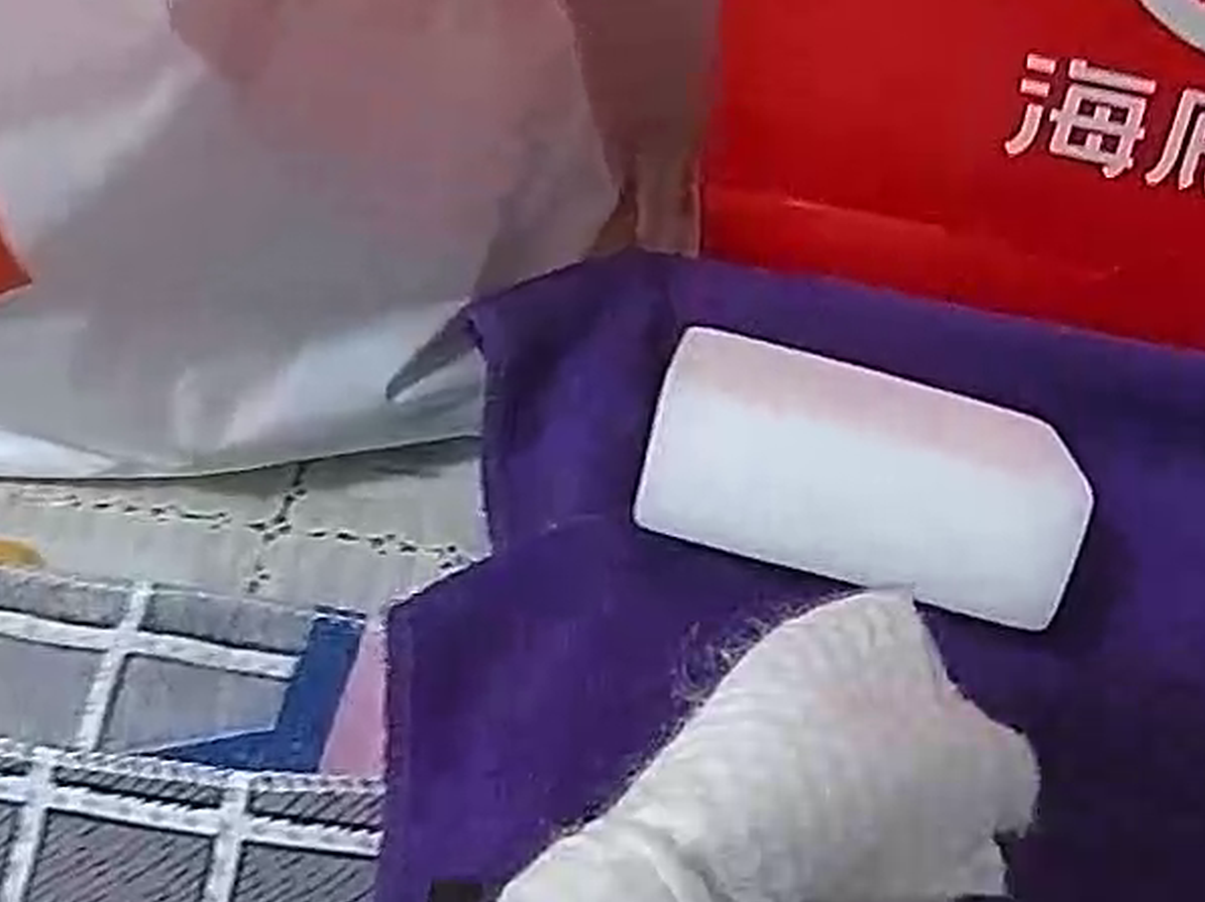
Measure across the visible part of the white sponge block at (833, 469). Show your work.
Real size ≈ 8.1 cm
Endpoints: (652, 421), (1084, 537)
Apparent size = √((1084 - 652)² + (537 - 421)²) = 447 px
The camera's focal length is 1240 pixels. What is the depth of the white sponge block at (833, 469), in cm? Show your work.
Distance = focal length × real size / apparent size = 1240 × 8.1 / 447 = 22.5 cm
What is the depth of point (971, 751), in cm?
13.0
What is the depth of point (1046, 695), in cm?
25.2
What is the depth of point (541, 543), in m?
0.23
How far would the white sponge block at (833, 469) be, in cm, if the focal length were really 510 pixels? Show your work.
Distance = focal length × real size / apparent size = 510 × 8.1 / 447 = 9.2 cm
